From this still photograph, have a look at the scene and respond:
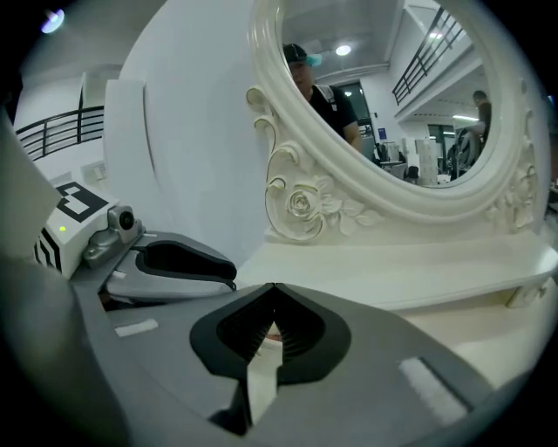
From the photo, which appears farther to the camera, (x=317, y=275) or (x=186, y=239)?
(x=317, y=275)

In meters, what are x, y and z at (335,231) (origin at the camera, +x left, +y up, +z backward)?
(-0.107, -0.021, -0.232)

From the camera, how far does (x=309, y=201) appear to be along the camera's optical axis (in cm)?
21.1

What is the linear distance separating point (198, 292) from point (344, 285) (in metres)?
0.18

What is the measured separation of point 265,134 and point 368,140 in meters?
0.18

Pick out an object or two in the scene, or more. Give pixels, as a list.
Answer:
- ornate oval mirror (392, 114)

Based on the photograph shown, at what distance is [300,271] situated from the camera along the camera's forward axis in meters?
0.22

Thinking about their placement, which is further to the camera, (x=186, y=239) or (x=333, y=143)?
(x=333, y=143)

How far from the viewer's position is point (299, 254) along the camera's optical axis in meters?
0.26

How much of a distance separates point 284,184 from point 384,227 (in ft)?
0.63

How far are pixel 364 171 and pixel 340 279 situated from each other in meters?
0.16

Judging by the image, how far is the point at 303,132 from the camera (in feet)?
0.58

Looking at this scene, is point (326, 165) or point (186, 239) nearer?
point (186, 239)

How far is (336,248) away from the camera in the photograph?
0.786ft

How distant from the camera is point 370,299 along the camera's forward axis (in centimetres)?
13.0

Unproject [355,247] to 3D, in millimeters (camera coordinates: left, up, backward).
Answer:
(-145, -51, -223)

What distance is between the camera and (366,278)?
160 millimetres

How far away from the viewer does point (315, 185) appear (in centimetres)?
21.3
